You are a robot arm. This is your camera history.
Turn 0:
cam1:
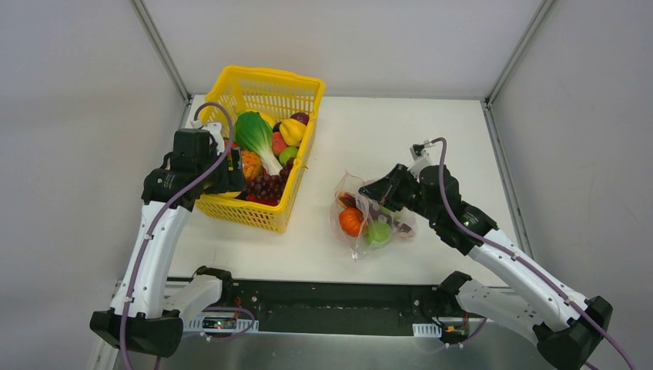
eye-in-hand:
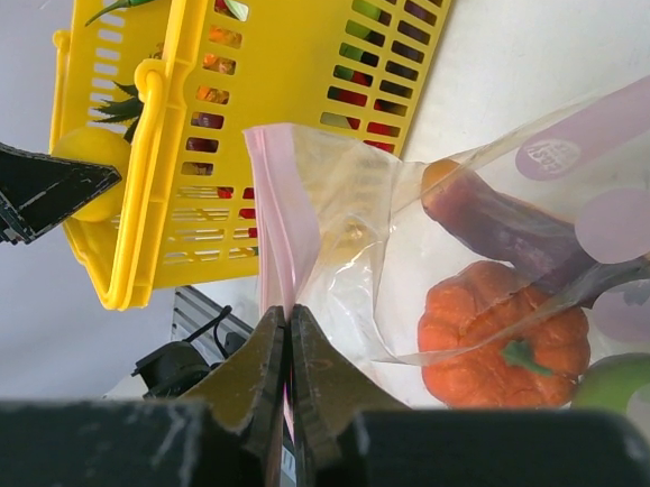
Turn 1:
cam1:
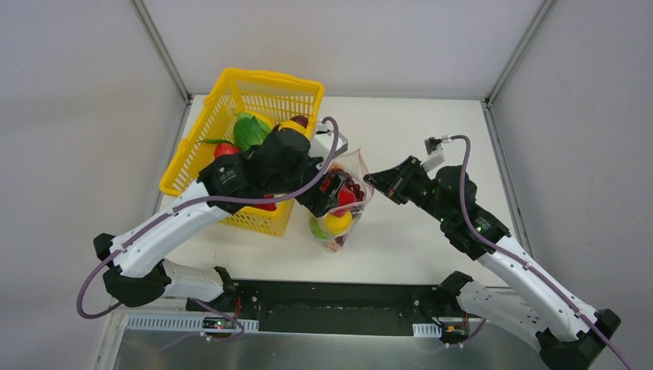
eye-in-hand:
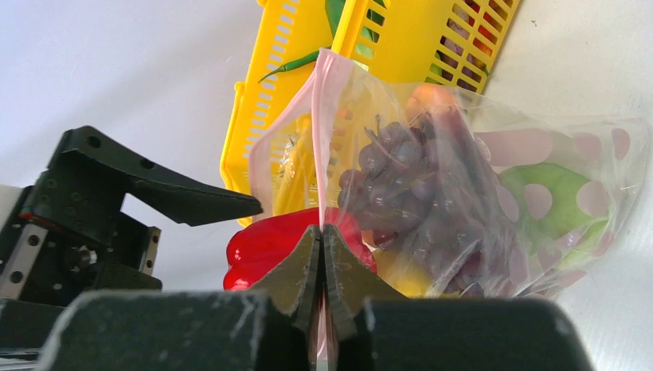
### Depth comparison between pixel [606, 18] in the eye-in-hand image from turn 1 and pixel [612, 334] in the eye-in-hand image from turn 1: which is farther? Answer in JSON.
{"result": "pixel [606, 18] in the eye-in-hand image from turn 1"}

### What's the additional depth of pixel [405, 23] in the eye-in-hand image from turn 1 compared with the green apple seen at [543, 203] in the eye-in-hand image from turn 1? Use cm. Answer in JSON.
{"result_cm": 5.5}

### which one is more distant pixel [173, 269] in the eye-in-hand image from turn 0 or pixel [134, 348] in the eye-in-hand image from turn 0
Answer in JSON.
{"result": "pixel [134, 348] in the eye-in-hand image from turn 0"}

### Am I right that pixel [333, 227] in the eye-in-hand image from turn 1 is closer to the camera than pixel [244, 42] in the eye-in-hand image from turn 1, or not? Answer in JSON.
{"result": true}

